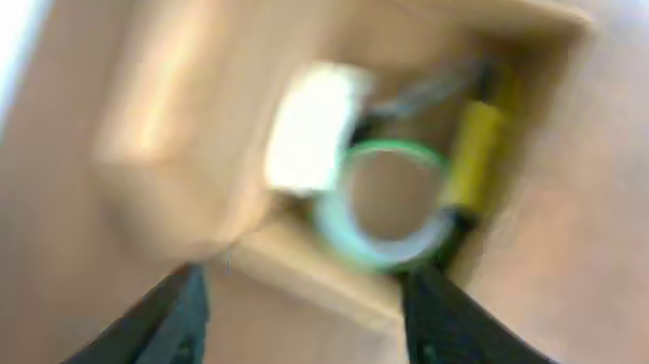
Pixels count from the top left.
Operator: remaining fingertip advance to the white roll at (315,129)?
Robot: 197 millimeters
Operator: Lateral offset, tool tip to the green roll at (386,205)?
Robot: right 58 millimeters
Operator: What distance along the pointing axis separates the jaws from the green roll at (386,205)?
Robot: 214 millimeters
Operator: With respect to the gripper, is the box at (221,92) located on the left or on the right?
Robot: left
